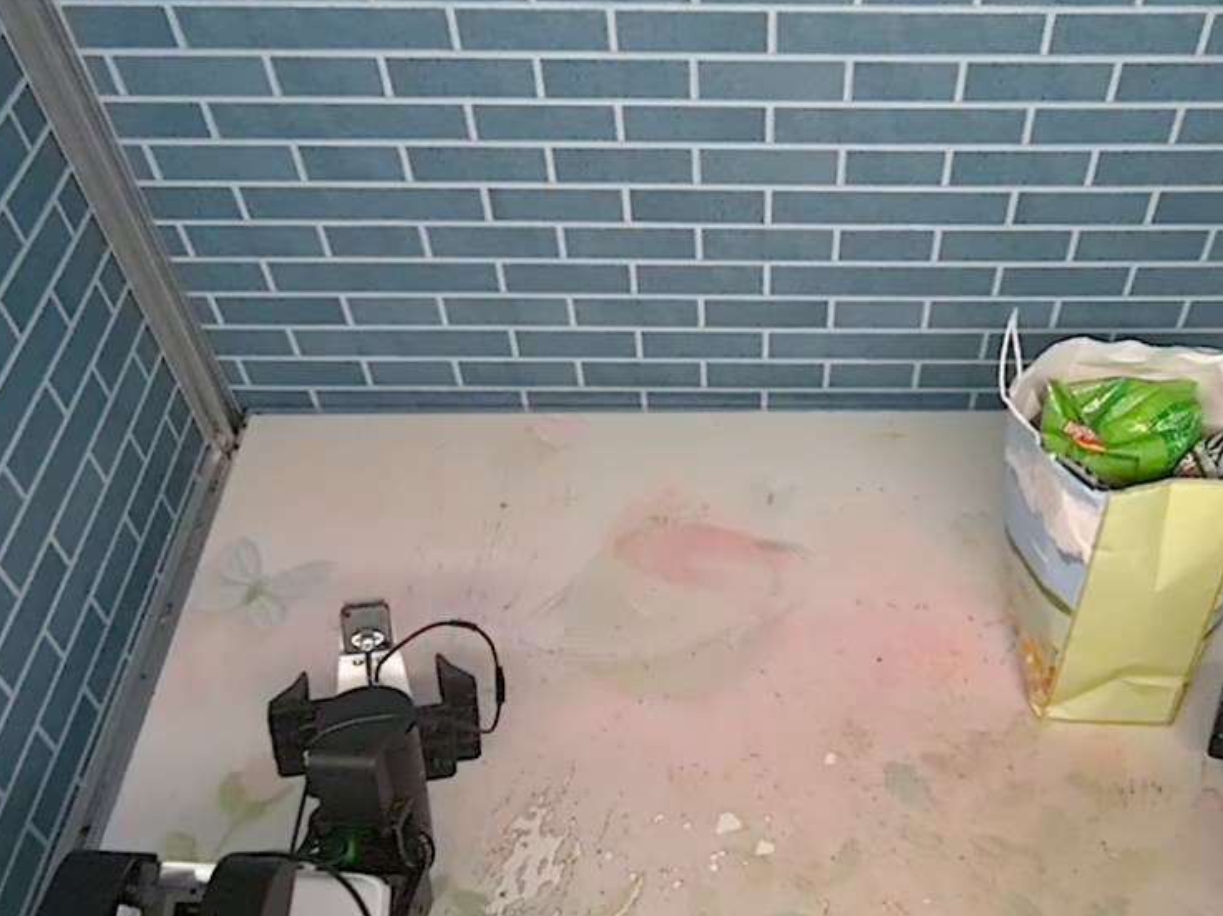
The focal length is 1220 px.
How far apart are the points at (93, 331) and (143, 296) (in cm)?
8.4
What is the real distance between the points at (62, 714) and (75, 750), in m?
0.042
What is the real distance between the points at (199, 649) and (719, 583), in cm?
46.3
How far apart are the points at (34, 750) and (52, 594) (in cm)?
12.5
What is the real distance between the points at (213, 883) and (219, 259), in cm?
80.6
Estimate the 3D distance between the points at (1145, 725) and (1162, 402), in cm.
27.1
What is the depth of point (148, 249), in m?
1.109
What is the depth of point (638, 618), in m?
1.089
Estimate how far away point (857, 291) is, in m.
1.167
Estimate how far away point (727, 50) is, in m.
0.988
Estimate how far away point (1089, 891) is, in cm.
92.3
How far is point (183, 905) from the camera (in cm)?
52.5
